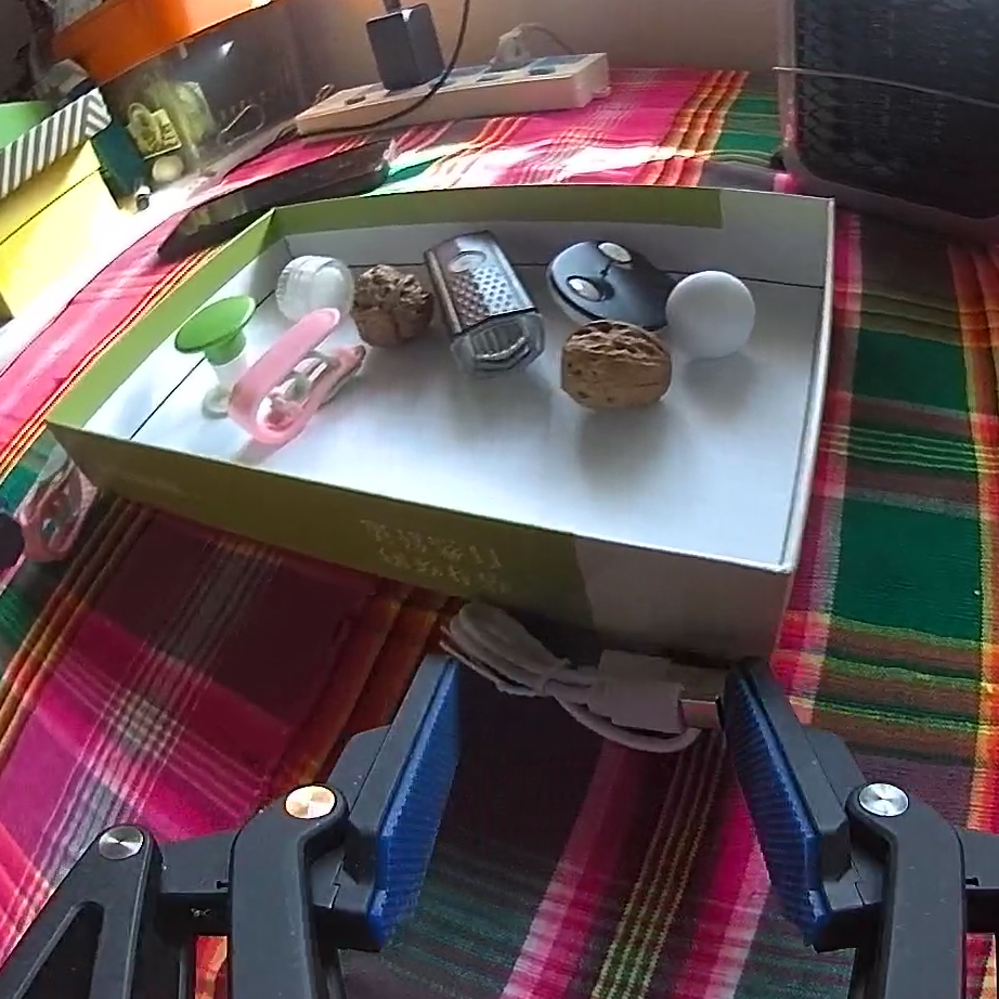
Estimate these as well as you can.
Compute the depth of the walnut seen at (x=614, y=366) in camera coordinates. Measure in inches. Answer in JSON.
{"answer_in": 7}
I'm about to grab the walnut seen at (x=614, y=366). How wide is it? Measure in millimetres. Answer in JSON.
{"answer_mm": 29}
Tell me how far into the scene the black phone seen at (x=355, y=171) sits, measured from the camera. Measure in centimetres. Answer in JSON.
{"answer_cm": 34}
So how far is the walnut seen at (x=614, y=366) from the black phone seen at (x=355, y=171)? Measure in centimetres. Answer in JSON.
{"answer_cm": 28}
